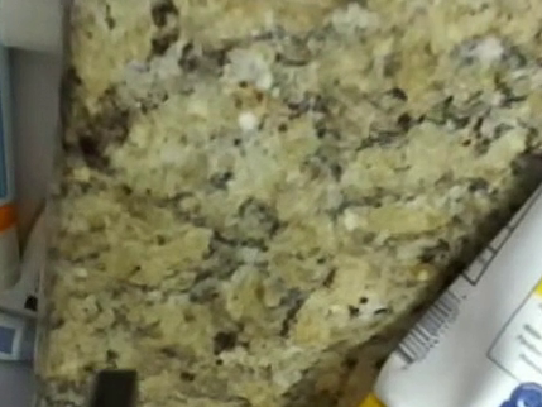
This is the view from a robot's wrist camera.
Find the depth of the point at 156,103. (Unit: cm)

approximately 25.2 centimeters

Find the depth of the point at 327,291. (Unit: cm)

approximately 28.8 centimeters

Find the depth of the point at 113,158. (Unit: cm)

approximately 25.9 centimeters

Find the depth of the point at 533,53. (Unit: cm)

approximately 25.8 centimeters

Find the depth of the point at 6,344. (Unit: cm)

approximately 41.4 centimeters

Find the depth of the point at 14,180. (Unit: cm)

approximately 36.8 centimeters

